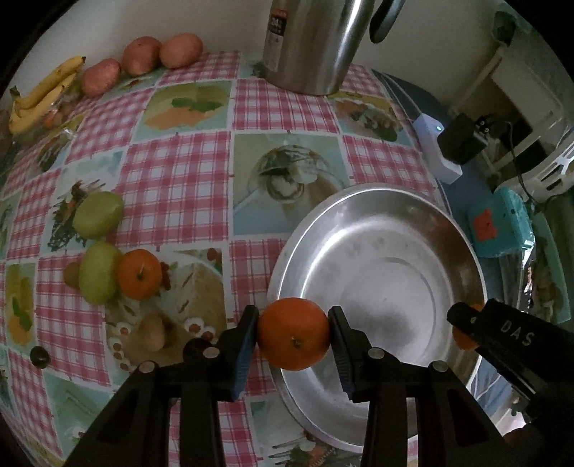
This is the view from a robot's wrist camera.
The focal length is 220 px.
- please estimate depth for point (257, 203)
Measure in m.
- About 0.19m
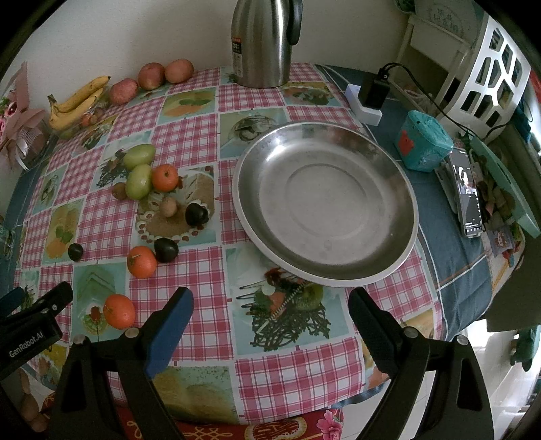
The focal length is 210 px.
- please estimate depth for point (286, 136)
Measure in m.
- About 0.27m
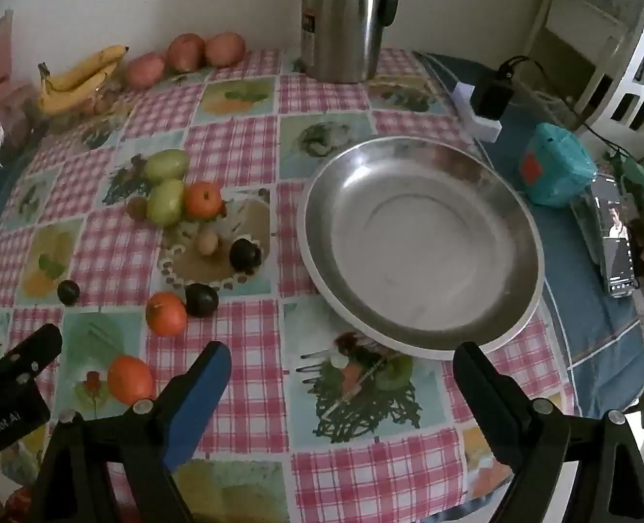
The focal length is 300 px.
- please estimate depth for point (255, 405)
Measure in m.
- About 0.20m
